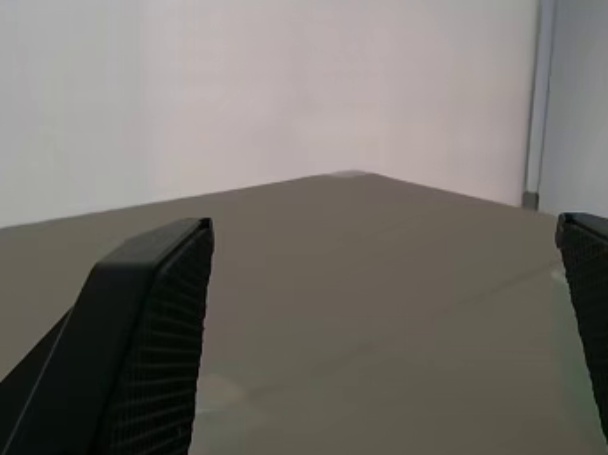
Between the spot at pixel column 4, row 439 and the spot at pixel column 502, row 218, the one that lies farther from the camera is the spot at pixel column 502, row 218.
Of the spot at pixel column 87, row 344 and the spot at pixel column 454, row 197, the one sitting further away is the spot at pixel column 454, row 197.
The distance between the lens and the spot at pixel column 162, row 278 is 79 millimeters.
